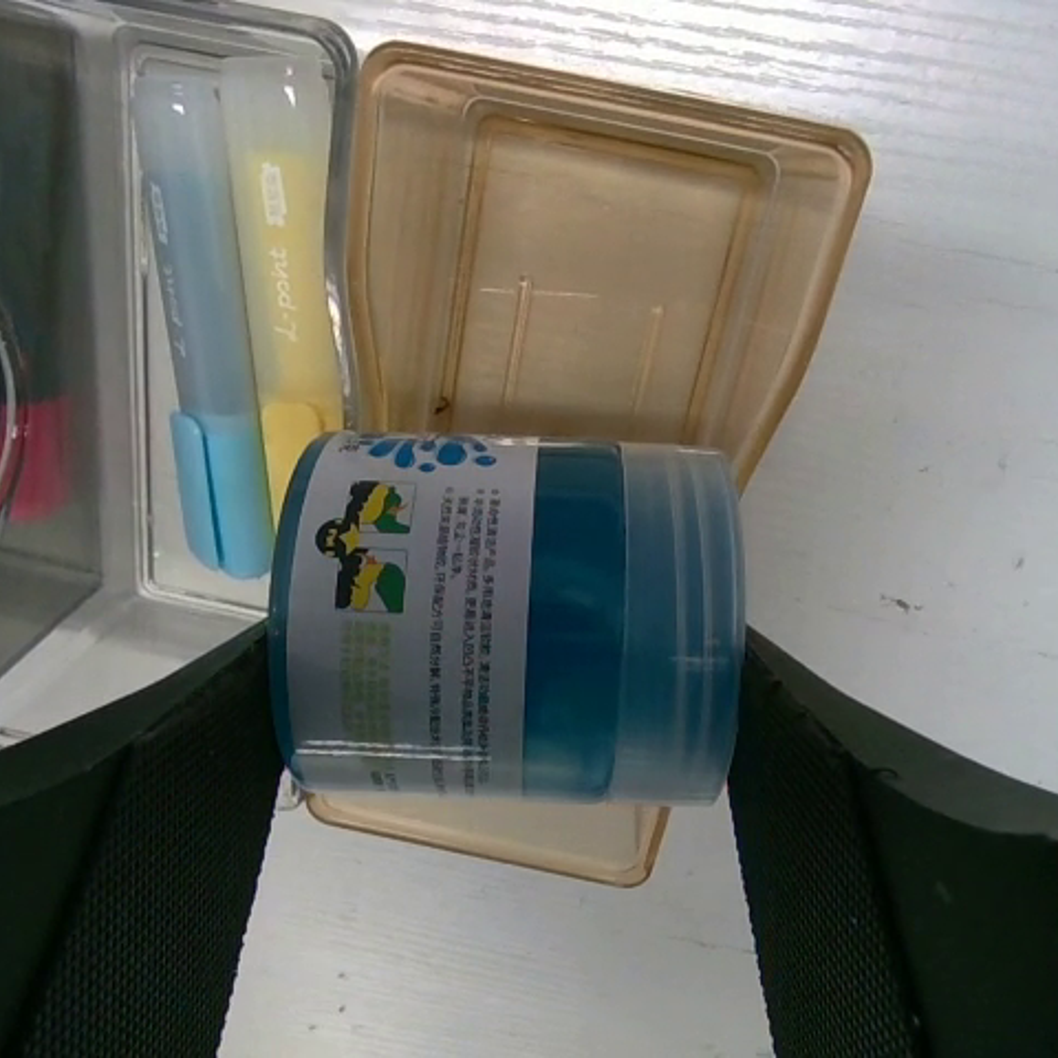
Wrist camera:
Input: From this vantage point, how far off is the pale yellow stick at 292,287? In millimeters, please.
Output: Maybe 198mm.
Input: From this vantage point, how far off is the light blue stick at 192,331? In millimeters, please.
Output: Maybe 202mm.
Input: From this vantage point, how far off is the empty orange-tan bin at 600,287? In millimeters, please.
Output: Maybe 205mm.
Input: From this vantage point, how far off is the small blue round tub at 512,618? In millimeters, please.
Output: Maybe 125mm.
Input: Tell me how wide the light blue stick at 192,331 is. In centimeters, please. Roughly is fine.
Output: Around 2cm across.
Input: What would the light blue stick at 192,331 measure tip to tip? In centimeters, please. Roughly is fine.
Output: It comes to about 12cm.
